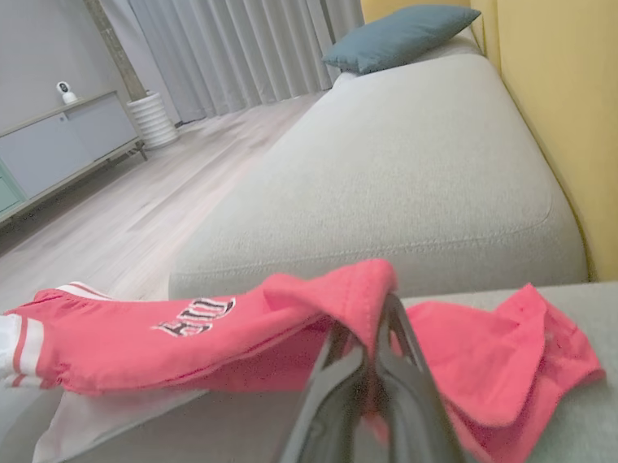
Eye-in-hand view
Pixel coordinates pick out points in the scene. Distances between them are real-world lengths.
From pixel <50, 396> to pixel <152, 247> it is 4 feet.
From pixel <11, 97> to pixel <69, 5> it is 3 feet.
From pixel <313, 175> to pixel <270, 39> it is 11 feet.
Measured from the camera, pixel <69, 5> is 10 feet away.
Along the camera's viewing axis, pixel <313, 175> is 2 feet out.
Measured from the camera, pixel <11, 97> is 9 feet away.
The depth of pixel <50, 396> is 1 foot.
